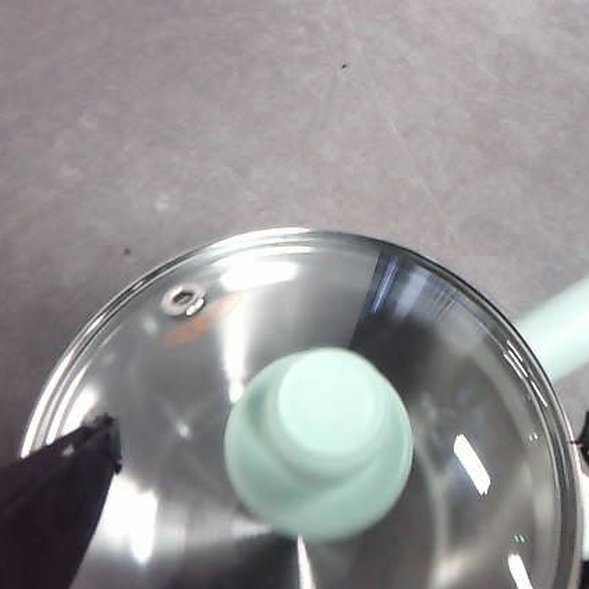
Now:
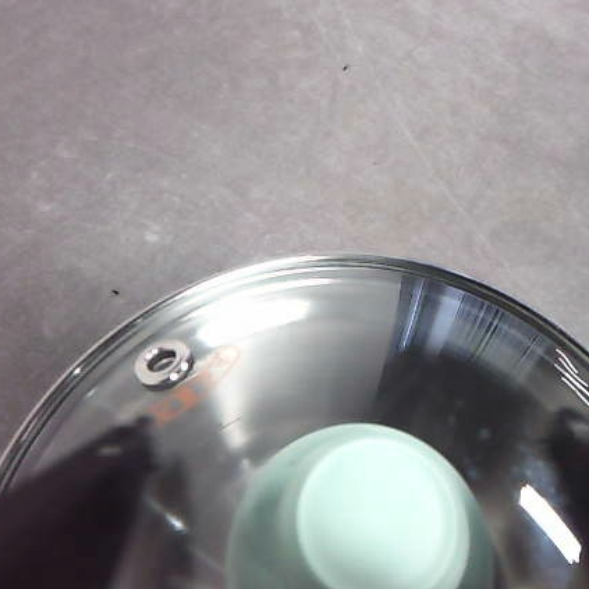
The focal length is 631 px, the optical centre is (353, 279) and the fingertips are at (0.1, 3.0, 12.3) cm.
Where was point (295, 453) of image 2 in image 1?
[279, 363]
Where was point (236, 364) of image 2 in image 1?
[238, 306]
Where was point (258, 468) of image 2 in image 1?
[249, 383]
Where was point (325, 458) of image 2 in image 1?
[302, 363]
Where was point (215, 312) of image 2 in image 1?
[225, 265]
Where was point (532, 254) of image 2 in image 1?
[494, 246]
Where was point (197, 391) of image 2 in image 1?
[207, 323]
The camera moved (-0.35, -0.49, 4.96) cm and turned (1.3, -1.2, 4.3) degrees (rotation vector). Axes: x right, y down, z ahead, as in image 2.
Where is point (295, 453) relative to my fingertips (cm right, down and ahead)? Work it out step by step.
Same point in image 1: (279, 363)
Lens distortion: small
With the camera's turn undone = (279, 363) rotated by (-1.3, 1.2, -4.3) degrees = (299, 382)
Shift in y = 382 - 453 = -71 px
Pixels from centre = 382 - 279 = 103 px
Depth = (focal length × move down - pixels from centre × move ahead) / shift = (631 × (-0.49) - 103 × 4.96) / (-71) = (-309.19 - 510.88) / (-71) = -820.07 / (-71) = 11.6 cm
Right of the camera = (x - centre x) × depth / focal length = (295 - 353) × 11.6 / 631 = -1.1 cm
Down from the camera = (y - centre y) × depth / focal length = (453 - 279) × 11.6 / 631 = 3.2 cm
Offset = (right, down, depth) - fingertips = (-1.1, 3.2, 11.6) - (0.1, 3.0, 12.3) = (-1.2, 0.2, -0.7) cm
Is that point where the fingertips would close? yes
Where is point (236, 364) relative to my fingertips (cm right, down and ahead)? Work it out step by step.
Same point in image 1: (238, 306)
Lens distortion: small
With the camera's turn undone = (238, 306) rotated by (-1.3, 1.2, -4.3) degrees = (254, 328)
Shift in y = 328 - 364 = -36 px
Pixels from centre = 328 - 279 = 49 px
Depth = (focal length × move down - pixels from centre × move ahead) / shift = (631 × (-0.49) - 49 × 4.96) / (-36) = (-309.19 - 243.04) / (-36) = -552.23 / (-36) = 15.3 cm
Right of the camera = (x - centre x) × depth / focal length = (236 - 353) × 15.3 / 631 = -2.8 cm
Down from the camera = (y - centre y) × depth / focal length = (364 - 279) × 15.3 / 631 = 2.1 cm
Offset = (right, down, depth) - fingertips = (-2.8, 2.1, 15.3) - (0.1, 3.0, 12.3) = (-2.9, -0.9, 3.0) cm
Is that point where the fingertips would close? no
